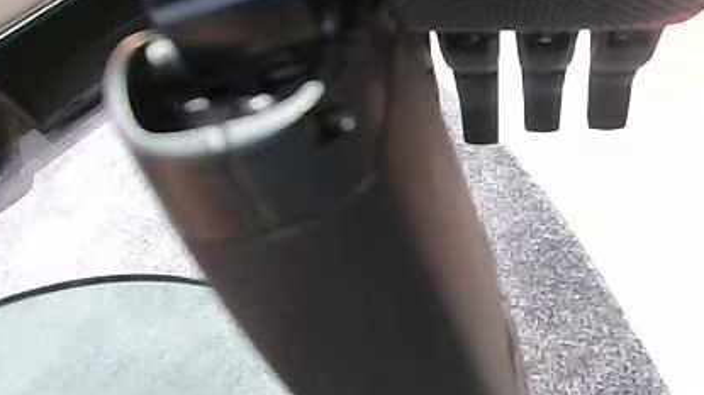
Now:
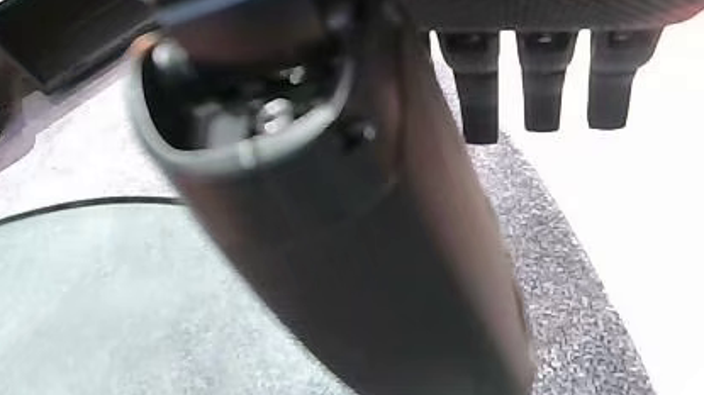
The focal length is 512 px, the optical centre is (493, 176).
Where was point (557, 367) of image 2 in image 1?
out of view
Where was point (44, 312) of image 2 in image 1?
[46, 360]
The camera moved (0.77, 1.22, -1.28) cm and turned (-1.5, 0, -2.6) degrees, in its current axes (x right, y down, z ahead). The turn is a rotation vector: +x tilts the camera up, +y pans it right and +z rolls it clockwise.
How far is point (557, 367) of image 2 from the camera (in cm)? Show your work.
Match in image 1: out of view, so can't triangulate
Depth ~ 41.8 cm
